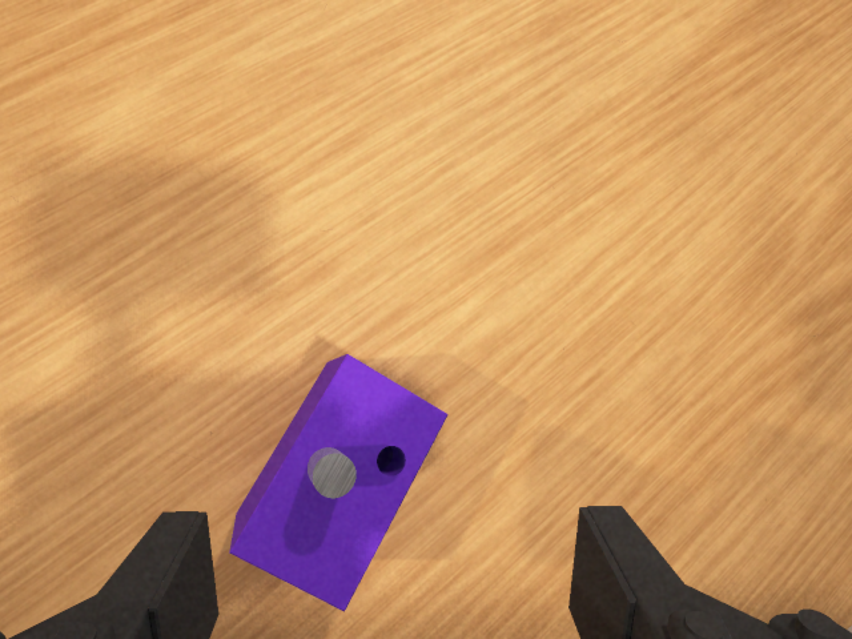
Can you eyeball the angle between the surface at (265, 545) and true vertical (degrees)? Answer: About 90°.
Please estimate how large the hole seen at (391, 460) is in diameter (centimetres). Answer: About 1 cm.
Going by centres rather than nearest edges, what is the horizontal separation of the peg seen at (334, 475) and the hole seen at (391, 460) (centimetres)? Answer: About 2 cm.
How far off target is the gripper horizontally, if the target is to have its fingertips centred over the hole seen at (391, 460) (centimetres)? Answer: About 2 cm.
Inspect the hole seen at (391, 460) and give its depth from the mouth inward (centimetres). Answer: About 2 cm.
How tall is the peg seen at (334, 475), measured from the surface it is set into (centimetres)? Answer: About 2 cm.
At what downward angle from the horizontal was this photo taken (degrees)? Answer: About 72°.
